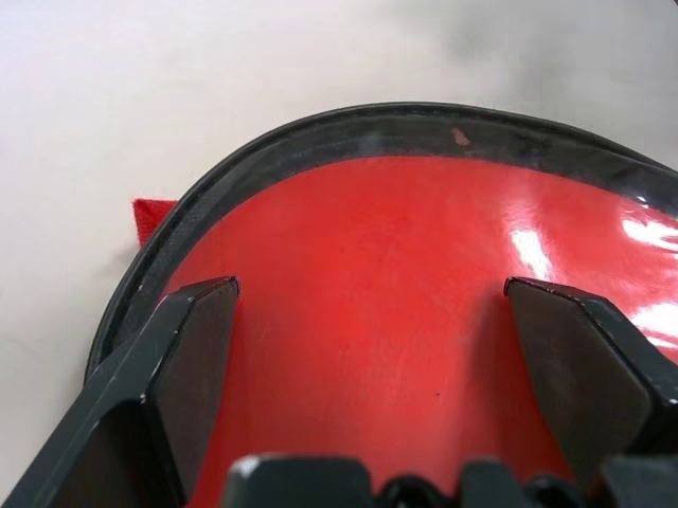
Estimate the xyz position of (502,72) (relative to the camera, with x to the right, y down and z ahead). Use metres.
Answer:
(0.080, -0.090, 0.202)

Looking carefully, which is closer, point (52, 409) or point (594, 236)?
point (52, 409)

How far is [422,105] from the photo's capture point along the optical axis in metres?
0.15

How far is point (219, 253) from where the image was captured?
111mm

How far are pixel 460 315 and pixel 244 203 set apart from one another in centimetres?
6.8

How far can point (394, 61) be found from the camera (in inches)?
8.07

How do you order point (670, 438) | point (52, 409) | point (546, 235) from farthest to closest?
point (546, 235) → point (52, 409) → point (670, 438)

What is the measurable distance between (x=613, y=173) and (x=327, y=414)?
129mm

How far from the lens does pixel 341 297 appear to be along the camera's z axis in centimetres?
10.8

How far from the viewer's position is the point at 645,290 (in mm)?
113

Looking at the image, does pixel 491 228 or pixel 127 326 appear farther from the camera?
pixel 491 228

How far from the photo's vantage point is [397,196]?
0.13m

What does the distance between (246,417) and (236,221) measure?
0.178 feet

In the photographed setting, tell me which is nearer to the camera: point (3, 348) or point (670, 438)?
point (670, 438)

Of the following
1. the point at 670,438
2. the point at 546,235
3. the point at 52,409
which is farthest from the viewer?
the point at 546,235

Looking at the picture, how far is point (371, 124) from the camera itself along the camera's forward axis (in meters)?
0.14

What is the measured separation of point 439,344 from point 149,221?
0.09 metres

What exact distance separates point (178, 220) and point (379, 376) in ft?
0.22

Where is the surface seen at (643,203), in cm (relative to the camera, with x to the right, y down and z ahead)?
(10.0, -1.7, 13.5)

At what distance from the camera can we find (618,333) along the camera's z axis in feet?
0.22

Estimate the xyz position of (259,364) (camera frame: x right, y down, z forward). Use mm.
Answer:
(-19, 25, 97)

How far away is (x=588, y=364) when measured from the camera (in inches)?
2.75
